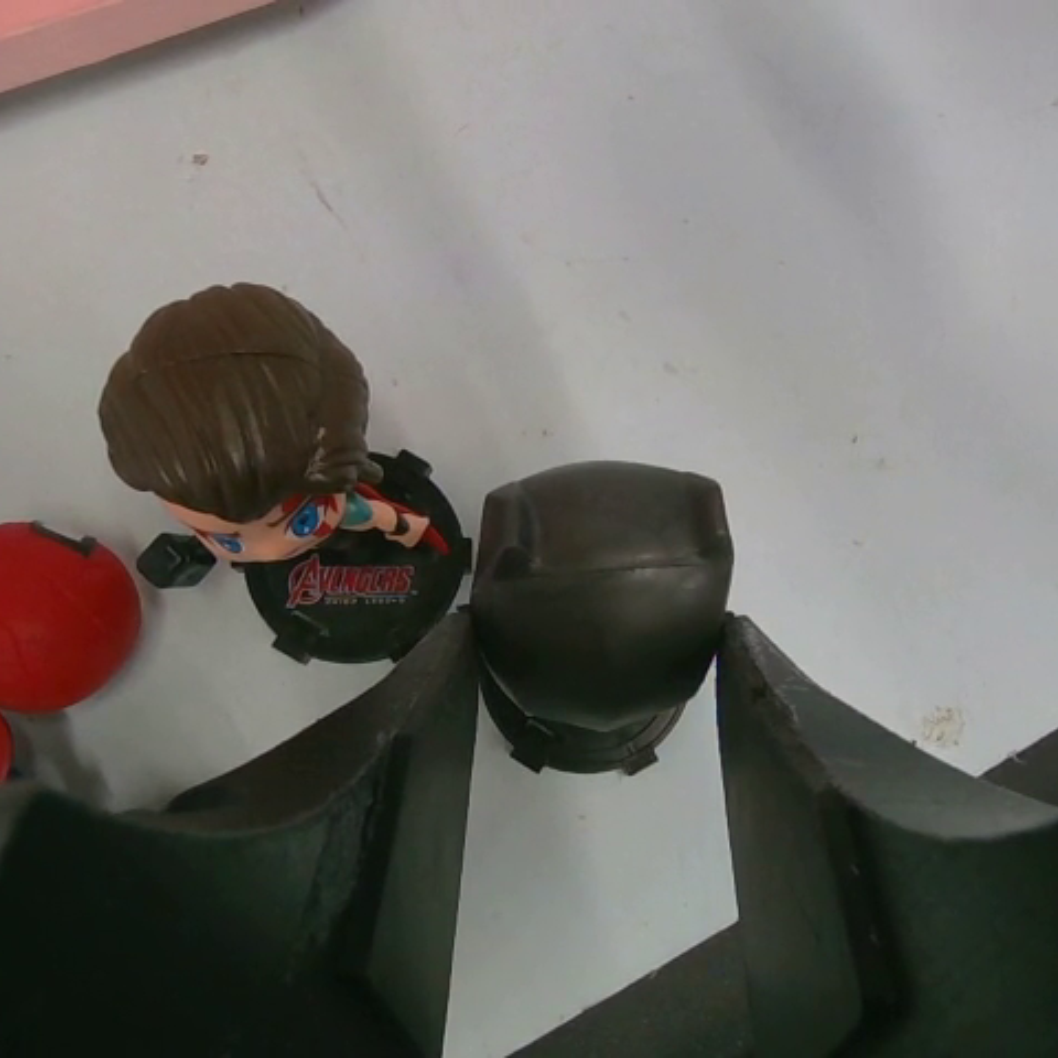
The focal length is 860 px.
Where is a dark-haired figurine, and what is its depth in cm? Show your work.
Position in the image: (232, 413)
Edge pixels: (182, 301), (301, 552)
Apparent span = sqrt((301 - 182)^2 + (552 - 301)^2) = 278 px
Real span: about 4.6 cm
Depth = focal length * real span / apparent span = 860 * 4.6 / 278 = 14.2 cm
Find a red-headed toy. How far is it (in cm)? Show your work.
Position in the image: (31, 622)
Edge pixels: (18, 523), (18, 710)
Apparent span = 710 - 523 = 187 px
Real span: about 4.1 cm
Depth = focal length * real span / apparent span = 860 * 4.1 / 187 = 18.9 cm
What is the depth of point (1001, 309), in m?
0.257
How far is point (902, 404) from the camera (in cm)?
24.7
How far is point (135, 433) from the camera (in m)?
0.134
